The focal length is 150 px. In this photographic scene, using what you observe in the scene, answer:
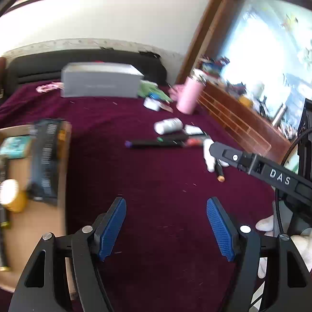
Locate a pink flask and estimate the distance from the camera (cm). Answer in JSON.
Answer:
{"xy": [189, 95], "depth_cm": 50.8}

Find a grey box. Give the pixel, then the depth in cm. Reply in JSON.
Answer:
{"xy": [99, 80], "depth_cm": 42.2}

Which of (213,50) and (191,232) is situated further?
(213,50)

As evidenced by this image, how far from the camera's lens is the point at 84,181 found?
22.3cm

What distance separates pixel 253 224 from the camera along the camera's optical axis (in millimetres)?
245

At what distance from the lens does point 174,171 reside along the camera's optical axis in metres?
0.303

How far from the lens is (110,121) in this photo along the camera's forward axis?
0.375 metres

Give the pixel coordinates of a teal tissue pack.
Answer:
(14, 146)

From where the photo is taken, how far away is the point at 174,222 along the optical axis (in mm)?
215

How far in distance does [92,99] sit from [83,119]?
0.446ft

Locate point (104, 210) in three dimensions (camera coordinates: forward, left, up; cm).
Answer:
(19.7, 7.7, -8.0)

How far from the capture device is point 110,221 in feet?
0.269

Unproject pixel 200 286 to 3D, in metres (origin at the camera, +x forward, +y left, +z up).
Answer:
(0.138, -0.060, -0.182)

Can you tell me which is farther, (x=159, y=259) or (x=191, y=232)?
(x=191, y=232)

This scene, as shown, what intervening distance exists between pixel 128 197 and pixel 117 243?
0.078 m

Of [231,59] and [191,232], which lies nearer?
[191,232]

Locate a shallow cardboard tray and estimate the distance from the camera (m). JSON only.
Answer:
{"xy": [62, 167], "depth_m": 0.187}

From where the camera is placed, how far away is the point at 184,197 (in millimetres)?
257

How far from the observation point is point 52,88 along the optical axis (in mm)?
432

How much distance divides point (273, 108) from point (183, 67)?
1144mm

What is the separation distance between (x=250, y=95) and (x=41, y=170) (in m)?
1.329

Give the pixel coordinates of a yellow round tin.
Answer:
(12, 196)

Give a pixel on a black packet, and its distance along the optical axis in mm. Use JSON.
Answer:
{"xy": [45, 156], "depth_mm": 165}
